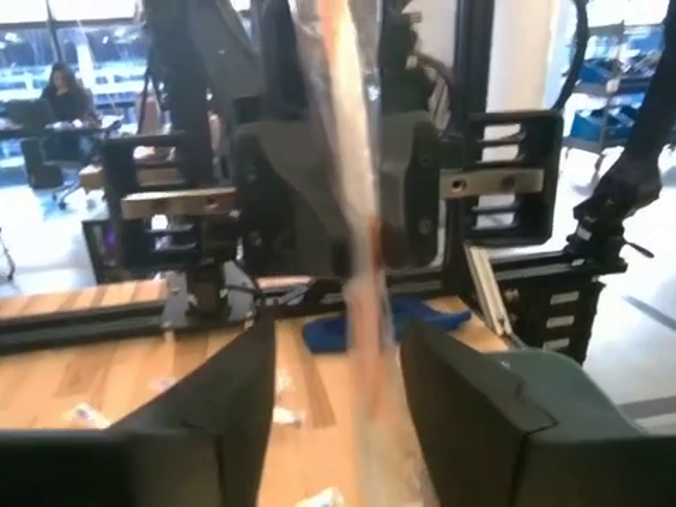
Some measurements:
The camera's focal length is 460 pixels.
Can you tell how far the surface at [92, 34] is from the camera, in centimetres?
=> 363.7 cm.
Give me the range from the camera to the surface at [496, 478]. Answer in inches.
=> 2.6 in.
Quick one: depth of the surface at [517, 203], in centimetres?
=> 20.7 cm.
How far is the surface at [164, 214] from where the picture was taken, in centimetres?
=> 18.4 cm.
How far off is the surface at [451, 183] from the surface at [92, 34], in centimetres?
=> 441.2 cm.
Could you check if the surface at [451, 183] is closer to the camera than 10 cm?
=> No.
